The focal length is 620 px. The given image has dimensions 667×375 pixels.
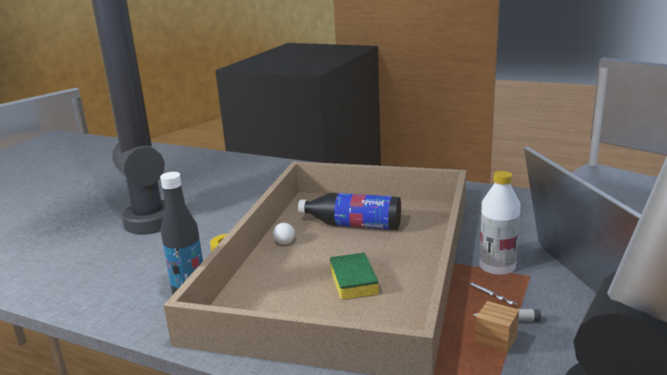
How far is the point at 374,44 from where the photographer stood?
8.239 feet

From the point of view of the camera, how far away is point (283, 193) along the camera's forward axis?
136.2 centimetres

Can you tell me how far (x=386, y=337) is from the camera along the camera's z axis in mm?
838

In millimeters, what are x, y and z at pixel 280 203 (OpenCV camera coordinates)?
(-116, 35, 1347)

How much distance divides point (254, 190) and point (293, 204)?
14.3cm

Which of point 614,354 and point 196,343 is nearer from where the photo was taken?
point 614,354

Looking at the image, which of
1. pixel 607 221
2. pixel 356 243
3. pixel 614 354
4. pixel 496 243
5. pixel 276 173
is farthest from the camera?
pixel 276 173

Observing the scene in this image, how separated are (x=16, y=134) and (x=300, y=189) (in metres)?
1.137

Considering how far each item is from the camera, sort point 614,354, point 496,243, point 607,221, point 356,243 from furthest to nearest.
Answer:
point 356,243
point 496,243
point 607,221
point 614,354

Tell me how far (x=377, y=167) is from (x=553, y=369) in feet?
2.098

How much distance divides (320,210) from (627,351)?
2.286ft

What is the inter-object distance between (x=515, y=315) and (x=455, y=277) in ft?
0.653

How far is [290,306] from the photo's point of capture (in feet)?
3.375

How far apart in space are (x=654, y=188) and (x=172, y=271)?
72.4 centimetres

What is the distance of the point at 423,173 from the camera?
4.469ft

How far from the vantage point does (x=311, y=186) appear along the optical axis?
1.450m

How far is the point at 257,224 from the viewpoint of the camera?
1226mm

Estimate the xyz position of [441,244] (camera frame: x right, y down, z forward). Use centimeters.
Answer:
(21.0, 11.0, 119.6)

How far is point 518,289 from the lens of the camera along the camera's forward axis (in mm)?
1044

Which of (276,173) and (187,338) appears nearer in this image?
(187,338)

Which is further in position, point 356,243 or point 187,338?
point 356,243

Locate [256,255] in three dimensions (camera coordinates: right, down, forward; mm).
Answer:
(-149, 132, 1195)

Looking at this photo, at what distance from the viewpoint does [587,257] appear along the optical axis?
100.4cm
